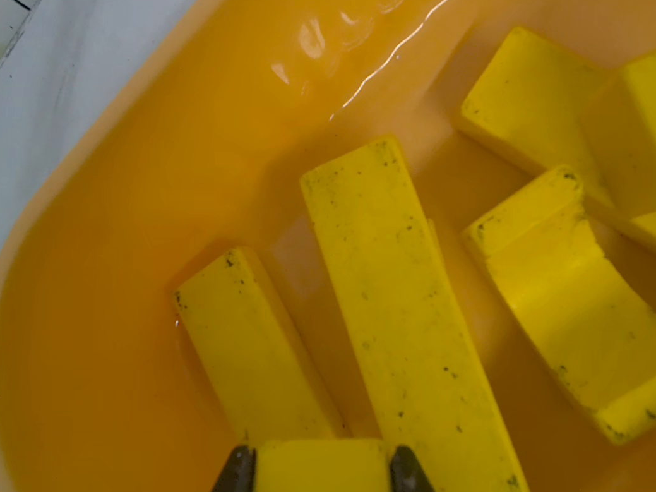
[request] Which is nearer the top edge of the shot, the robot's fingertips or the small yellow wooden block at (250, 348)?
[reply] the small yellow wooden block at (250, 348)
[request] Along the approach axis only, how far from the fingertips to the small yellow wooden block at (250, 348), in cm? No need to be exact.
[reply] 4
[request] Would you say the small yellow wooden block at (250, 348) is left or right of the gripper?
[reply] left
